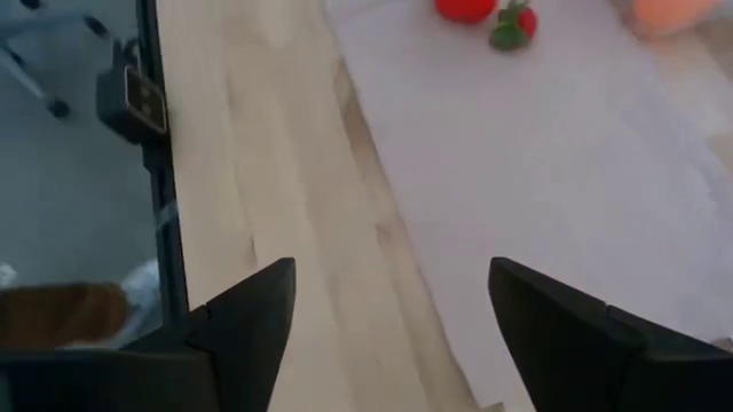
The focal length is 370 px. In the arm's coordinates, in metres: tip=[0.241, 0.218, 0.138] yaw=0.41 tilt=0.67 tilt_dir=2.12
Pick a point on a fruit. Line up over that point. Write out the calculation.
Fruit: at (512, 33)
Going straight down, the gripper lands at: (403, 304)
Gap right in the picture ≈ 0.093 m
Gap up in the picture ≈ 0.209 m
Picture right, in the arm's axes = (cos(yaw), sin(yaw)) = (cos(0.41), sin(0.41)) = (0.917, 0.399)
Picture up, in the arm's axes = (-sin(yaw), cos(yaw)) = (-0.399, 0.917)
Move = gap right × picture right + gap up × picture up = 0.093 × (0.917, 0.399) + 0.209 × (-0.399, 0.917) = (0.002, 0.229) m
Goal = tip + move = (0.241, 0.218) + (0.002, 0.229) = (0.243, 0.447) m
Length of the move = √(0.002² + 0.229²) = 0.229 m
Lined up before moving (within 0.02 m)? 0.229 ≥ 0.02, so no
